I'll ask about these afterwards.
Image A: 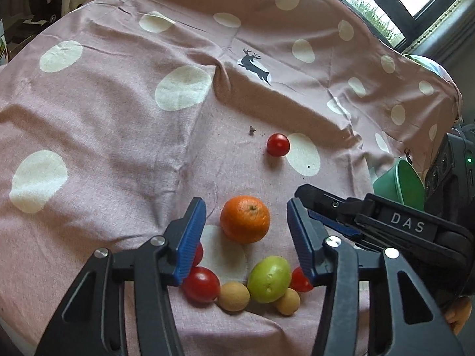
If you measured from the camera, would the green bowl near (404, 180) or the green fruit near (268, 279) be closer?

green fruit

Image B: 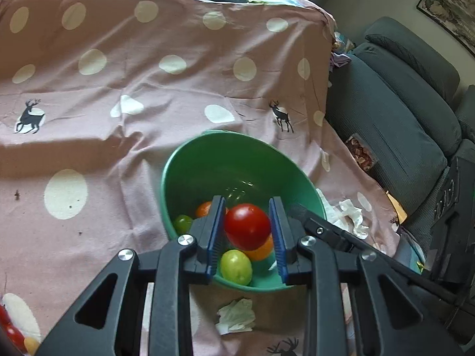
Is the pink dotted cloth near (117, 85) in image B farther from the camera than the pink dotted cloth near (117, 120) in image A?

yes

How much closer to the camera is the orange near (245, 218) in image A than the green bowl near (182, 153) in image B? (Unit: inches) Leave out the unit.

2.7

